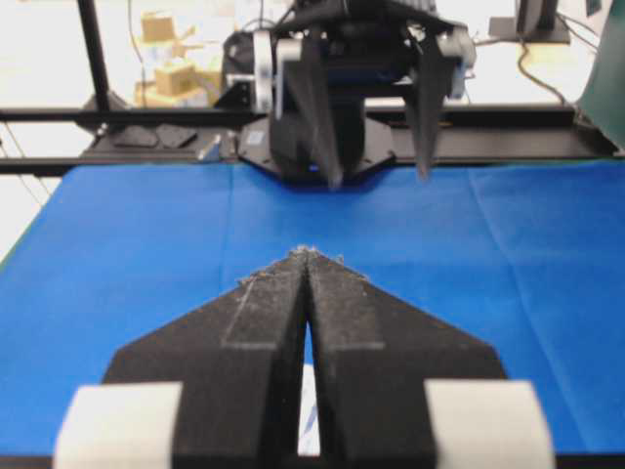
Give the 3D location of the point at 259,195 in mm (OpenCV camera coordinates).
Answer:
(-58, -58, 749)

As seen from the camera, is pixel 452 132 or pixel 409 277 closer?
pixel 409 277

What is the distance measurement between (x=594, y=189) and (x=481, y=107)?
237mm

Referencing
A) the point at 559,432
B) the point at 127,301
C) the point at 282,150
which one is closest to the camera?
the point at 559,432

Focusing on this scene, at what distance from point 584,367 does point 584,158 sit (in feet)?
1.334

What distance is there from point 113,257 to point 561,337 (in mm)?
433

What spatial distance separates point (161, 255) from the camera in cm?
65.0

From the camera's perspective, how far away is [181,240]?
672 millimetres

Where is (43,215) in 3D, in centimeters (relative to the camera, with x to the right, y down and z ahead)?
(-30.1, -3.3, 72.1)

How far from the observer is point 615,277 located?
1.995 ft

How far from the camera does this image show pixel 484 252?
0.646 metres

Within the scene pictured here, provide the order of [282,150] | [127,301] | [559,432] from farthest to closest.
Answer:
[282,150], [127,301], [559,432]

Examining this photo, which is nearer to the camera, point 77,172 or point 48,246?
point 48,246

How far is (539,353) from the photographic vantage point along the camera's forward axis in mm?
524

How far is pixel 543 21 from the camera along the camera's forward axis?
1417 mm

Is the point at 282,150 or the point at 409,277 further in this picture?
the point at 282,150

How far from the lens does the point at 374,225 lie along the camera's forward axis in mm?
693

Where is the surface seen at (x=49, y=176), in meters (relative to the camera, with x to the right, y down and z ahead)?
(-0.342, -0.090, 0.838)

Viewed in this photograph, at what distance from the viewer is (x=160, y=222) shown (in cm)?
70.3

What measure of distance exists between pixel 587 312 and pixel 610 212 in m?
0.190

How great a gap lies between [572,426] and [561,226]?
0.927 feet

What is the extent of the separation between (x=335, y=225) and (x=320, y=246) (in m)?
0.045

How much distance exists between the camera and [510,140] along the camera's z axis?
87.7 centimetres
